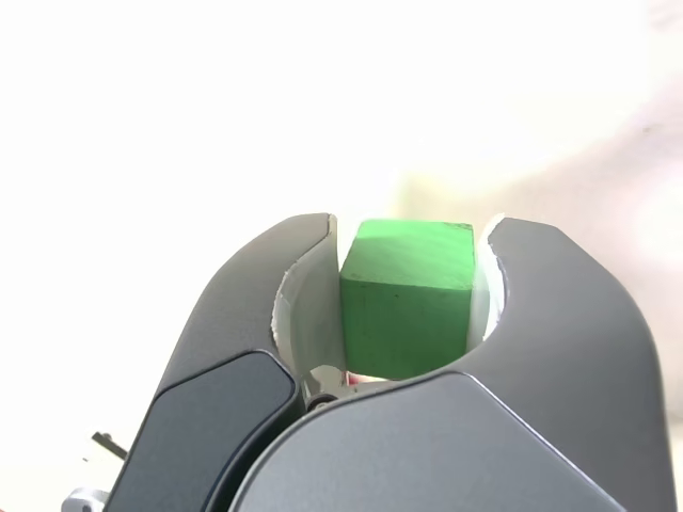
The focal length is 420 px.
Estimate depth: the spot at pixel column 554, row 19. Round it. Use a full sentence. The spot at pixel column 554, row 19 sits 14cm from the camera.
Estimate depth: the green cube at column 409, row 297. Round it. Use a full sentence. The green cube at column 409, row 297 sits 11cm from the camera.
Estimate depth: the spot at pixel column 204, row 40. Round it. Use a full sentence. The spot at pixel column 204, row 40 sits 17cm from the camera.
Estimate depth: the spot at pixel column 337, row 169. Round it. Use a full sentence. The spot at pixel column 337, row 169 sits 19cm from the camera.
